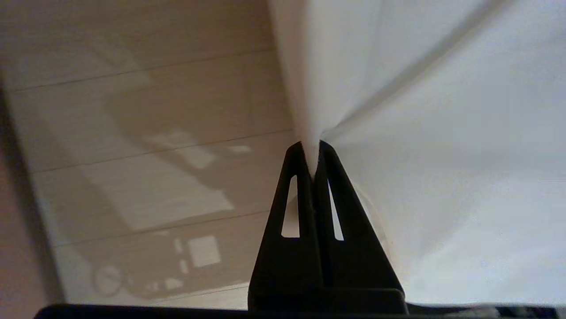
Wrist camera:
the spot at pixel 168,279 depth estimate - 78 cm.
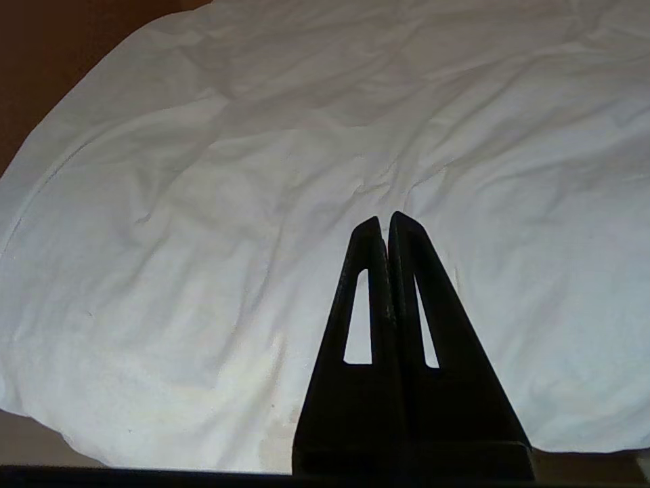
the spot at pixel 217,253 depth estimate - 45 cm.
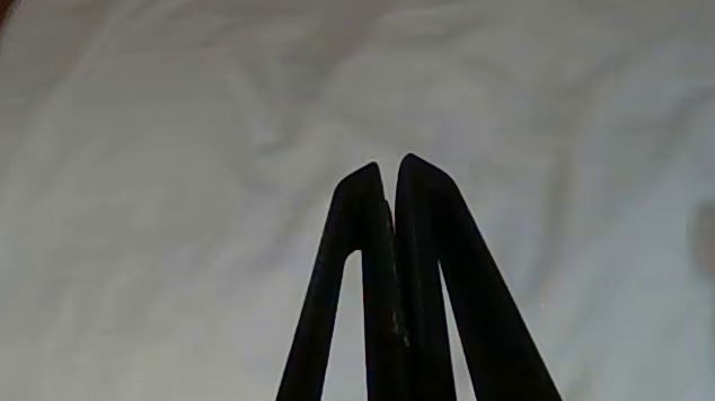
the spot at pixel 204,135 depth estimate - 47 cm.
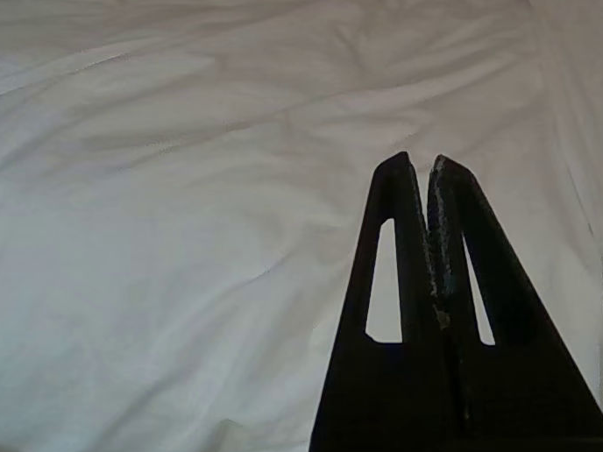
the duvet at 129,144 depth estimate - 44 cm.
